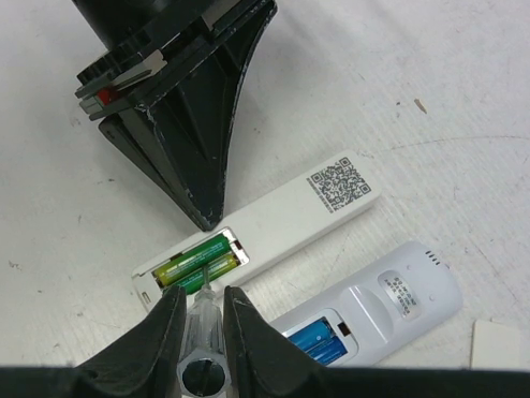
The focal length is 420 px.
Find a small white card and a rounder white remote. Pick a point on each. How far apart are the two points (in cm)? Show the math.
Small white card: pixel (515, 344), depth ≈ 22.6 cm
Rounder white remote: pixel (408, 300), depth ≈ 21.7 cm
Difference across the image ≈ 6.8 cm
Depth difference = 22.6 - 21.7 = 0.9 cm
Total distance = √(difference across the image² + depth difference²) = √(6.8² + 0.9²) = 6.9 cm
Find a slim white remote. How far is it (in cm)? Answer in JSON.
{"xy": [295, 220], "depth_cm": 23.5}
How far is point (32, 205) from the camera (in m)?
0.270
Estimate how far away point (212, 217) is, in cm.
23.1
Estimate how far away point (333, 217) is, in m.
0.235
